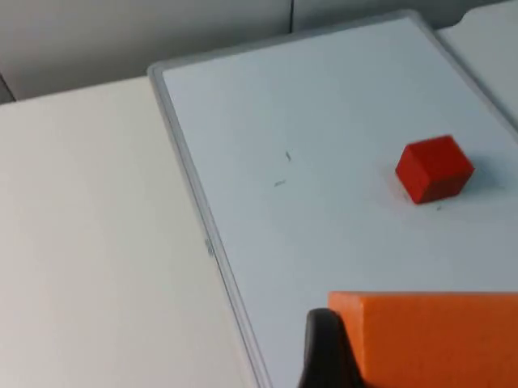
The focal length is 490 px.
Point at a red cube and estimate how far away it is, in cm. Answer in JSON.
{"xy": [435, 168], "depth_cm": 49.2}
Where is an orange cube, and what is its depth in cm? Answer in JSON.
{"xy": [438, 335], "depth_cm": 9.0}
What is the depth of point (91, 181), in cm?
55.4
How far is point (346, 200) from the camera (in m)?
0.531
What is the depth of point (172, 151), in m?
0.578
